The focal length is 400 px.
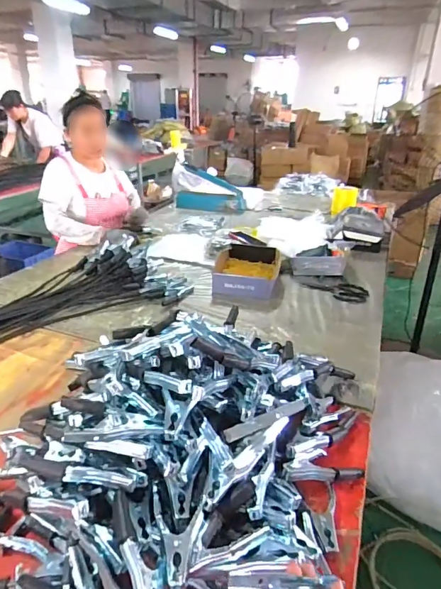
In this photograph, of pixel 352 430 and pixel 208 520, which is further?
pixel 352 430

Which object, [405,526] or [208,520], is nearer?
[208,520]

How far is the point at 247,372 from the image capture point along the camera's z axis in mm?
689

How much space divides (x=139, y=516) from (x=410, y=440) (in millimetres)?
1265

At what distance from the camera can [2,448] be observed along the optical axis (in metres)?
0.717

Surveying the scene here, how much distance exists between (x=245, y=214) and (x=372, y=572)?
75.88 inches

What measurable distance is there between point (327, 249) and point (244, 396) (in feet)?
3.125

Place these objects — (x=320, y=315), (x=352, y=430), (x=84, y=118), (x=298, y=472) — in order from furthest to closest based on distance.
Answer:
(x=84, y=118) > (x=320, y=315) > (x=352, y=430) > (x=298, y=472)

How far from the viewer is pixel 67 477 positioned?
0.524 metres

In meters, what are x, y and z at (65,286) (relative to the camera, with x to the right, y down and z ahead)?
(-0.527, -0.028, 1.366)

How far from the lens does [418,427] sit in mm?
1434

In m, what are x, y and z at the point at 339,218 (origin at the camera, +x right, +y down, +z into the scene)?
(0.597, -0.381, 2.008)

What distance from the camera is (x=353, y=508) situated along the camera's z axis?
24.68 inches

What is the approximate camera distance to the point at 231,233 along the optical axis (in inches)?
65.77

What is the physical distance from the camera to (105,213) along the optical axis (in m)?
1.879

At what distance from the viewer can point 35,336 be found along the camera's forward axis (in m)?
1.089

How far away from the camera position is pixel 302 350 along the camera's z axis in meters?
1.030

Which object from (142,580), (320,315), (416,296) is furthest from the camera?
(416,296)

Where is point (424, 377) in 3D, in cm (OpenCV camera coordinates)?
(78.1, 31.9, 154.0)

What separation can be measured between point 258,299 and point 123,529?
2.864 ft

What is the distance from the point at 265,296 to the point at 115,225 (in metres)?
0.965

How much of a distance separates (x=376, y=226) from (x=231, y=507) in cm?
165.6
